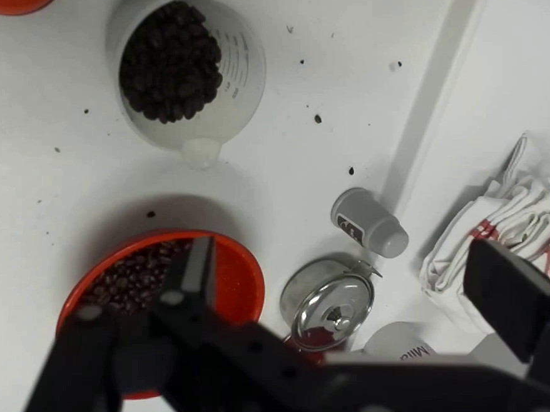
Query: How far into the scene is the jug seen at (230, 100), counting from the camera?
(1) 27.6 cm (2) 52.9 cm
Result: 1
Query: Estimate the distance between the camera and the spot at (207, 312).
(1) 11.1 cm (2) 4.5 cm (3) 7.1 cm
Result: 1
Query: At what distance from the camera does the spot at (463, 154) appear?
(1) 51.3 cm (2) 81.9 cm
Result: 1
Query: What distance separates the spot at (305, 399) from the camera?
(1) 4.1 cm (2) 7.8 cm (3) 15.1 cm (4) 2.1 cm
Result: 2
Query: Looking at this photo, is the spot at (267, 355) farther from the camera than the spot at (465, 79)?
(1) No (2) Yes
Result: 1
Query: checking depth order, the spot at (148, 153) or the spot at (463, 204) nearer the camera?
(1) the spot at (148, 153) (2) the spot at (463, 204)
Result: 1
